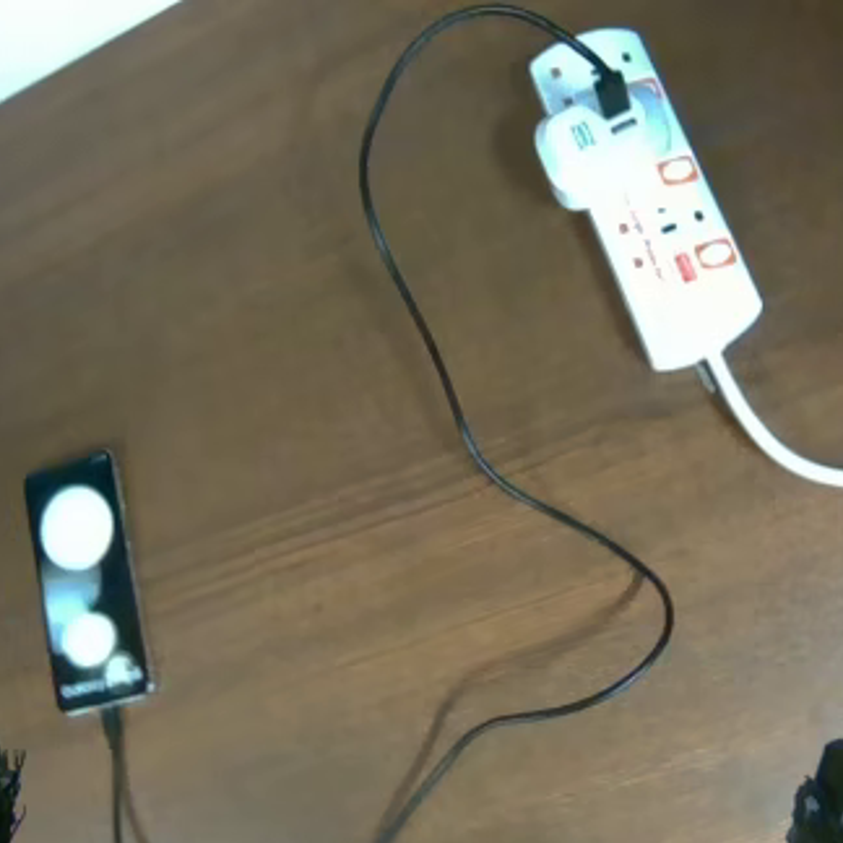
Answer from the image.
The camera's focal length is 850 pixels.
Input: longest dimension the phone seen at 71,493
Output: 163 millimeters
Input: Seen from the camera, which is farther off, the phone seen at 71,493 or the white adapter seen at 620,165?
Output: the phone
